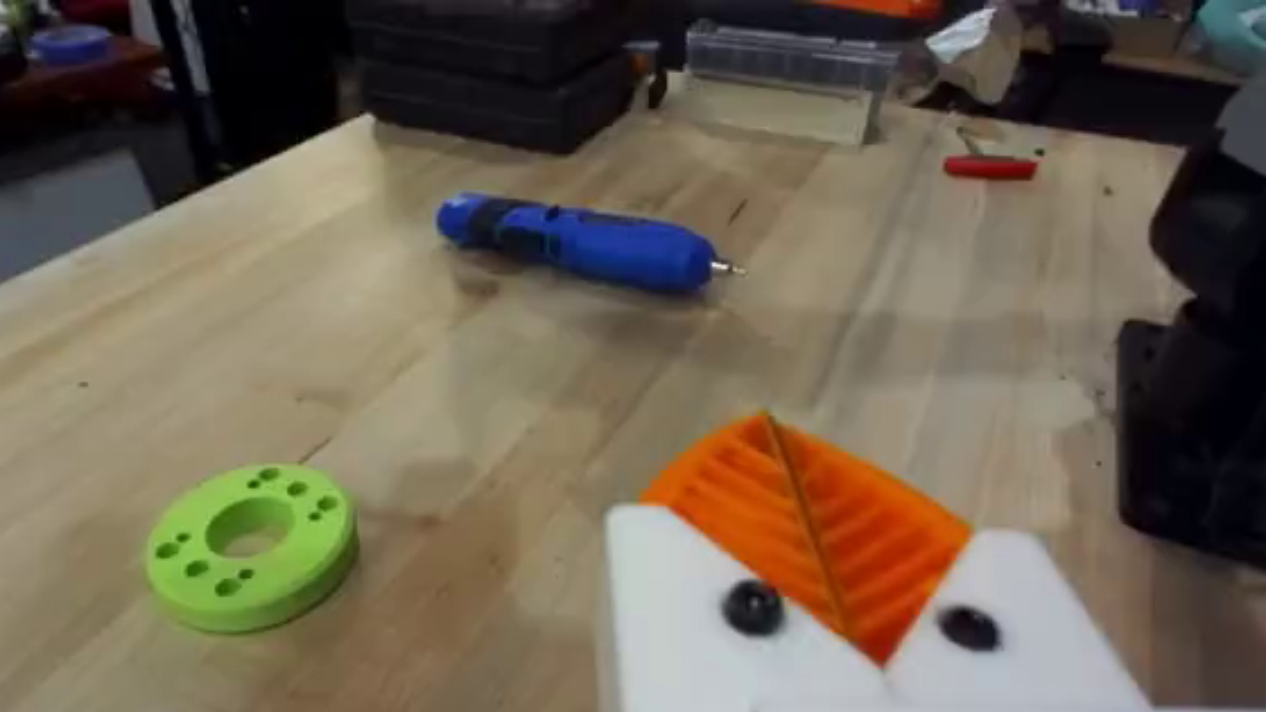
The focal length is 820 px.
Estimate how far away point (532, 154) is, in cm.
77.5
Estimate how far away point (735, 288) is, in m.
0.579
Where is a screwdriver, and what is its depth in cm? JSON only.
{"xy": [638, 252], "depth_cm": 54.8}
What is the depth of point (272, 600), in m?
0.341
